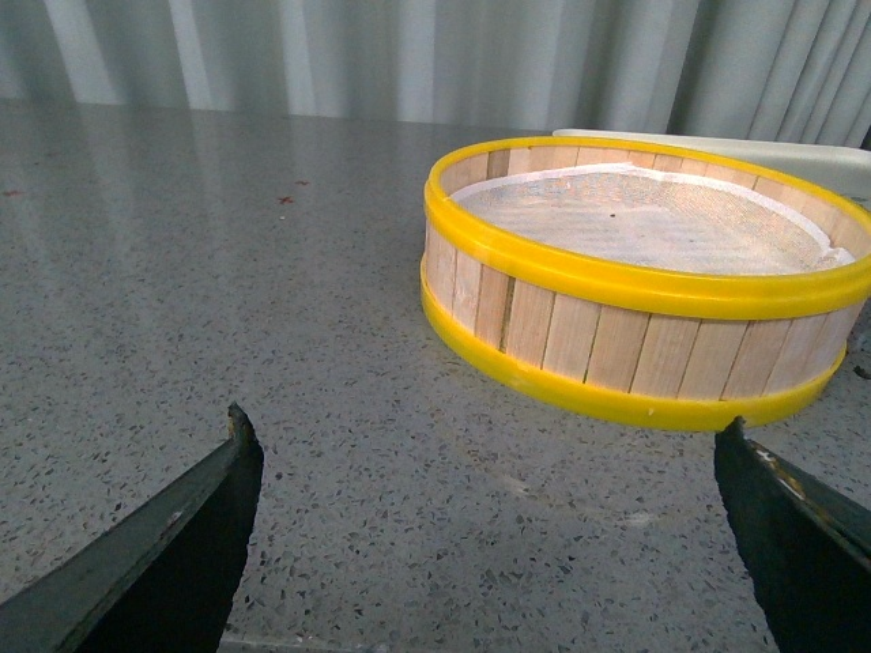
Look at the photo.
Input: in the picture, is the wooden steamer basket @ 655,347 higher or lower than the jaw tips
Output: higher
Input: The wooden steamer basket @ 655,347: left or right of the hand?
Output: right
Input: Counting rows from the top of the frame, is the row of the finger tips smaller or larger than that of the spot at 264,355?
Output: larger
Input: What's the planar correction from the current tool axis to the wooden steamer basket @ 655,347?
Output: 0.073 meters right, then 0.036 meters down
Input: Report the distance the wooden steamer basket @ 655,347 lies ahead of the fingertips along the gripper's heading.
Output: 0.095 meters
